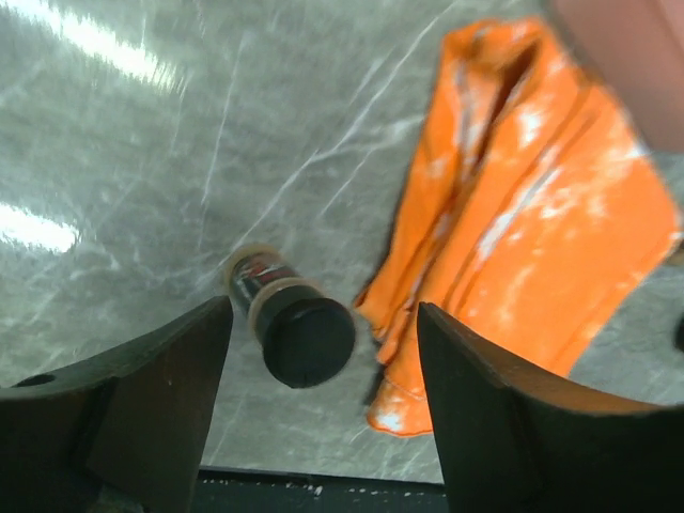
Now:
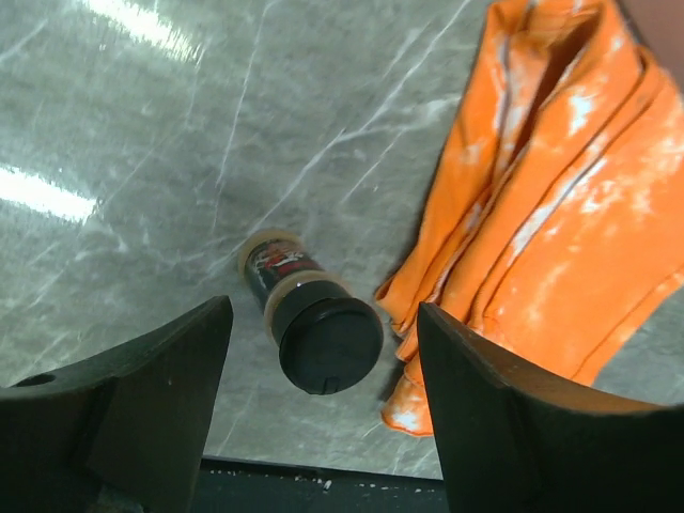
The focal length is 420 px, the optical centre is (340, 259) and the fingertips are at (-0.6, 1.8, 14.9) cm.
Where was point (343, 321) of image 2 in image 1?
[318, 319]
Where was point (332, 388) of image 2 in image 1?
[312, 381]
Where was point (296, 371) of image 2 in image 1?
[278, 367]
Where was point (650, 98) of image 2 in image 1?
[592, 113]
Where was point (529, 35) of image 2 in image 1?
[479, 61]
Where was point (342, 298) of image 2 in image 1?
[317, 298]
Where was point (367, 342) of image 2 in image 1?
[341, 337]
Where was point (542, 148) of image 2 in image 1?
[499, 160]
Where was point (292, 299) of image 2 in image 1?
[272, 303]
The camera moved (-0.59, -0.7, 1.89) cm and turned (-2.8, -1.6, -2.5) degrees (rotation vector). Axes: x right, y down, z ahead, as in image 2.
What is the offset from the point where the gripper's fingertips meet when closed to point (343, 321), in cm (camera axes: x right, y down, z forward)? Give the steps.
Match in image 1: (318, 319)
Lens distortion: small
Without the rotation = (318, 319) rotated by (2.8, 1.6, 2.5) degrees = (328, 297)
Parallax in y = 297 - 321 = -24 px
Pixels from centre = 297 - 259 = 38 px
Depth = (focal length · move down - pixels from centre · move ahead) / parallax = (420 · (-0.7) - 38 · 1.89) / (-24) = (-294 - 71.82) / (-24) = -365.82 / (-24) = 15.2 cm
Right of the camera = (x - centre x) · depth / focal length = (343 - 340) · 15.2 / 420 = 0.1 cm
Down from the camera = (y - centre y) · depth / focal length = (321 - 259) · 15.2 / 420 = 2.2 cm
Offset = (right, down, depth) - fingertips = (0.1, 2.2, 15.2) - (-0.6, 1.8, 14.9) = (0.7, 0.4, 0.3) cm
Would closing now pinch that exact spot? yes
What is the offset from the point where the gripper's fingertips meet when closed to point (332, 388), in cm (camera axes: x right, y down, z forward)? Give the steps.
Match in image 1: (312, 381)
Lens distortion: small
Without the rotation = (312, 381) rotated by (2.8, 1.6, 2.5) degrees = (319, 358)
Parallax in y = 358 - 388 = -30 px
Pixels from centre = 358 - 259 = 99 px
Depth = (focal length · move down - pixels from centre · move ahead) / parallax = (420 · (-0.7) - 99 · 1.89) / (-30) = (-294 - 187.11) / (-30) = -481.11 / (-30) = 16.0 cm
Right of the camera = (x - centre x) · depth / focal length = (332 - 340) · 16.0 / 420 = -0.3 cm
Down from the camera = (y - centre y) · depth / focal length = (388 - 259) · 16.0 / 420 = 4.9 cm
Offset = (right, down, depth) - fingertips = (-0.3, 4.9, 16.0) - (-0.6, 1.8, 14.9) = (0.3, 3.1, 1.1) cm
Would closing now pinch that exact spot? no
